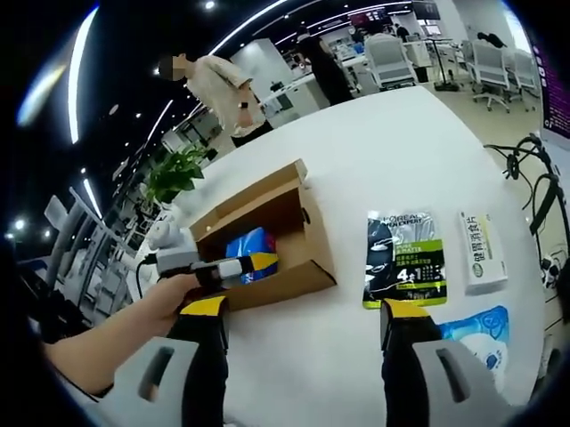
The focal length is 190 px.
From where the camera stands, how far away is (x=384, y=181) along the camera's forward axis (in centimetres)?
35.1

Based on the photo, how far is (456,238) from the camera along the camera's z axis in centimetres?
20.5

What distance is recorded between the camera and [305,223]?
0.26 meters

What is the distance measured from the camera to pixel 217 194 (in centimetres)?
79.2

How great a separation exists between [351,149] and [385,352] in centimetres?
49.6

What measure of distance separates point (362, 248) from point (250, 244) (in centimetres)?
19.5

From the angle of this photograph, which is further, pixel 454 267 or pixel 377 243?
pixel 377 243

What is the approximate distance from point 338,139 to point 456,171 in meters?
0.38

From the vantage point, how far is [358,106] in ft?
2.20

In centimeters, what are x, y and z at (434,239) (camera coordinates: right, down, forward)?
(19.8, 3.3, 22.4)

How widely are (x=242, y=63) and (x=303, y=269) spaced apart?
604.3cm

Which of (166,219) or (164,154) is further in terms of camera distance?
(164,154)

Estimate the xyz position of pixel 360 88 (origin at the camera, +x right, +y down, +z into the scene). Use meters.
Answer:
(0.917, -1.970, 2.250)

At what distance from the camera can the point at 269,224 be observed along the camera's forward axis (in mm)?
375

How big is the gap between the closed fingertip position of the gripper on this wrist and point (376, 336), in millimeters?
145

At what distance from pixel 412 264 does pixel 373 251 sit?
0.07 metres

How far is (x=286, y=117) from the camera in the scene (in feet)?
13.04

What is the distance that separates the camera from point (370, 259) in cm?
26.4

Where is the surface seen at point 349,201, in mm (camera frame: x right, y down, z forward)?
(99, -32, 365)

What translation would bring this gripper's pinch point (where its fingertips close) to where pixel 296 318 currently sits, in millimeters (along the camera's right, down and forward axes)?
(-17, 104, 136)

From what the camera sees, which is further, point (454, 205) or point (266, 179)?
point (266, 179)

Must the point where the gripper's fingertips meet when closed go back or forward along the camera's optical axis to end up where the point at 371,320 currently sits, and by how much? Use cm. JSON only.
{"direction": "forward", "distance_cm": 8.1}

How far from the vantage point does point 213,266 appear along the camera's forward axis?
0.24m

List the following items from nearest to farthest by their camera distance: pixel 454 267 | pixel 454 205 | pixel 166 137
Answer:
1. pixel 454 267
2. pixel 454 205
3. pixel 166 137

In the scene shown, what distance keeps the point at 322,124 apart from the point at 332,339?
2.415 ft

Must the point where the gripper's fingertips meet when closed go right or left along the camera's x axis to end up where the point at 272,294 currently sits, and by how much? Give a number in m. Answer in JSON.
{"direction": "left", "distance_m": 0.053}

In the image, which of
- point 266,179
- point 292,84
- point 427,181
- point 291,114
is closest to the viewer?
point 427,181
